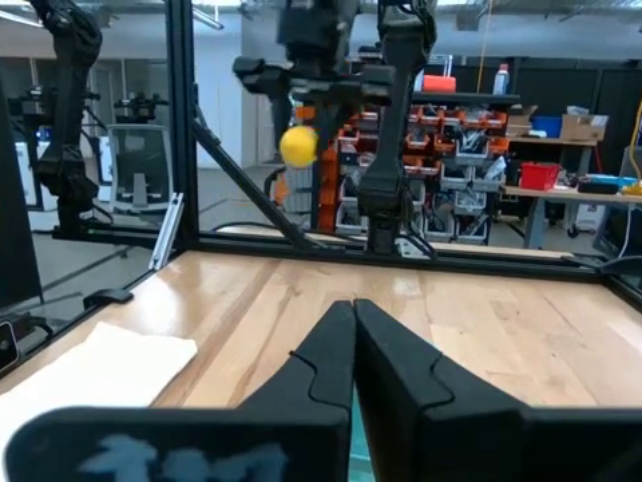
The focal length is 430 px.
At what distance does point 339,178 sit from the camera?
2736mm

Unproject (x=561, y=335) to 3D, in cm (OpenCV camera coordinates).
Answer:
(29.4, 11.6, 53.8)

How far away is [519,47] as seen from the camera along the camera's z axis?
161.06 inches

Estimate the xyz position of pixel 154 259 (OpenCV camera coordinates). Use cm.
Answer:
(-27.5, 3.0, 70.7)

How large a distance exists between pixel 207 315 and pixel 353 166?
2210 mm

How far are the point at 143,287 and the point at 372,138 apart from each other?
6.640 feet

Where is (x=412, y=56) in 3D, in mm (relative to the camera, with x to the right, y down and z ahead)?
(149, -301, 715)

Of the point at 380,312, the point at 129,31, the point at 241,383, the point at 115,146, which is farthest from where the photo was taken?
the point at 129,31

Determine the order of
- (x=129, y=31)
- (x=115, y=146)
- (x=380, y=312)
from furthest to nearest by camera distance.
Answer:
(x=129, y=31)
(x=115, y=146)
(x=380, y=312)

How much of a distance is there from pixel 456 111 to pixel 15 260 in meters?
2.47

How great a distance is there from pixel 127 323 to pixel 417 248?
19.52 inches

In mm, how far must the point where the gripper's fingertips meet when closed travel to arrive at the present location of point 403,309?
499

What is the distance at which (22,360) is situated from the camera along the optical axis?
1.391 ft

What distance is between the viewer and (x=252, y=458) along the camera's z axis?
3.5 cm

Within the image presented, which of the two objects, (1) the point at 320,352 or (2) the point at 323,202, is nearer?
(1) the point at 320,352

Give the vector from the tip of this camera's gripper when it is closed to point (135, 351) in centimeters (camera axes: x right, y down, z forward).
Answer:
(-19.9, 9.5, 33.1)

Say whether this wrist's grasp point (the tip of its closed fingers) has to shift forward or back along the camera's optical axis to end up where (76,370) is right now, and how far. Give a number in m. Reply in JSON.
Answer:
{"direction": "forward", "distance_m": 0.297}

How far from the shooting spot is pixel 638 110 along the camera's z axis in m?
3.50

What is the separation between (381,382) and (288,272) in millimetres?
640

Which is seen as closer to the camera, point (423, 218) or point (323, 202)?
point (423, 218)

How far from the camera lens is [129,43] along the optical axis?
4231 millimetres

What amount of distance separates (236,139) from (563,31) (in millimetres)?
3251

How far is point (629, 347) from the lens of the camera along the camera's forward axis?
20.29 inches

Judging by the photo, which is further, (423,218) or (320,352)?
(423,218)

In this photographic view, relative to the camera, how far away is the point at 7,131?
2.18 metres

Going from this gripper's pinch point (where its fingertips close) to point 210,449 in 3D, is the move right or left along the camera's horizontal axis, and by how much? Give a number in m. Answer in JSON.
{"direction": "left", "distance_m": 0.016}

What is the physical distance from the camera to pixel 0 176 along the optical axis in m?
2.18
